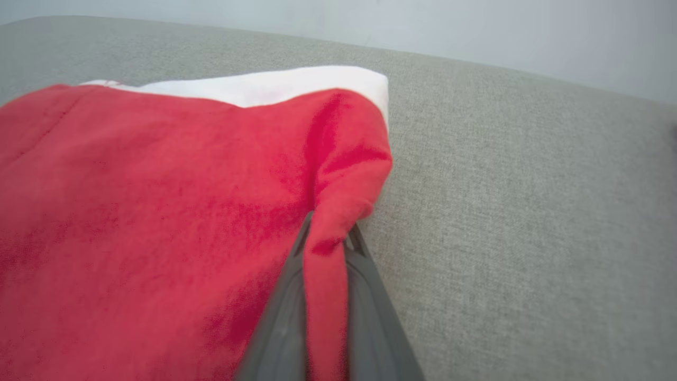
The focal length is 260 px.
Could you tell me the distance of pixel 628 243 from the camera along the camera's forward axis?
0.119 m

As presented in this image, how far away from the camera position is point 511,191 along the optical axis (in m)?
0.137

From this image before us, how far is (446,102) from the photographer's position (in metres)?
0.185

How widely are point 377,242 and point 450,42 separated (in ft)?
1.179

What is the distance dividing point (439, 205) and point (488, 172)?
0.130ft

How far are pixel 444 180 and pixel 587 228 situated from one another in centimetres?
7.3

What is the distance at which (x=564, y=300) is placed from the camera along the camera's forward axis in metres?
0.107

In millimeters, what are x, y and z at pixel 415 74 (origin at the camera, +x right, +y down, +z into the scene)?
(63, -111, 209)

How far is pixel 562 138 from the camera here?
0.529ft

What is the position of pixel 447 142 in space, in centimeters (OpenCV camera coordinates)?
(6.7, -4.2, 15.9)

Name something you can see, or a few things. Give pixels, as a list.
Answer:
- garment (158, 212)

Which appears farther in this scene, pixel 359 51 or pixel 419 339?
pixel 359 51

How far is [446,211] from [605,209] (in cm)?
8.5

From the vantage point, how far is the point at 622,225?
0.409 ft

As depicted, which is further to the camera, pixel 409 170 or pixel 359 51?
pixel 359 51

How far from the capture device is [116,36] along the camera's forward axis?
0.276m

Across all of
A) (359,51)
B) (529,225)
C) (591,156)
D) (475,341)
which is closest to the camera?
(475,341)

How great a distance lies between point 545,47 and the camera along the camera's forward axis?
31.8 cm
